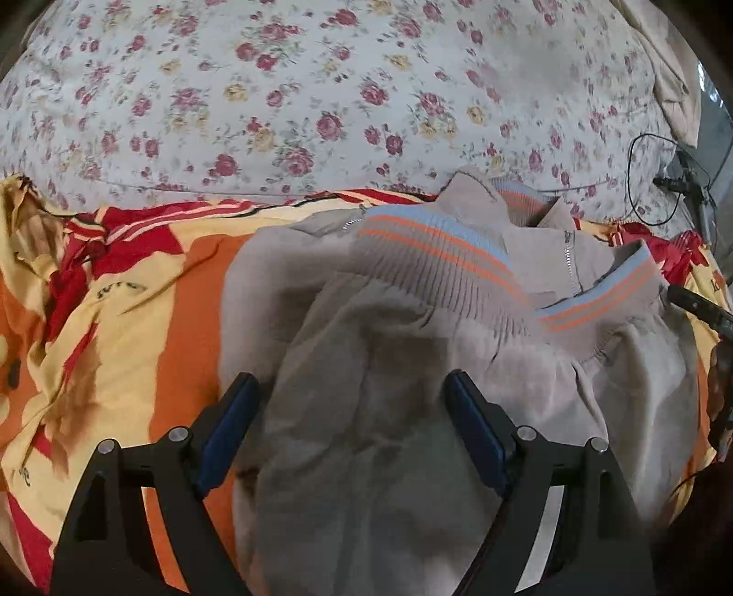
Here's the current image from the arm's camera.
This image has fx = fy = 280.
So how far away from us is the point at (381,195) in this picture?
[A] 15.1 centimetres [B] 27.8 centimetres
B
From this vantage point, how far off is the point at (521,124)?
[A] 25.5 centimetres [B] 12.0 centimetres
A
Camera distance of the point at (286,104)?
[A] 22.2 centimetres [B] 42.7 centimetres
A
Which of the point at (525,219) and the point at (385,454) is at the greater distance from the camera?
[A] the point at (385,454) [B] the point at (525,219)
B
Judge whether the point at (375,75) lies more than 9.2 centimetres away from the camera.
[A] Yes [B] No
A
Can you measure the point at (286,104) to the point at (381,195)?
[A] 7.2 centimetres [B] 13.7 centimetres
B
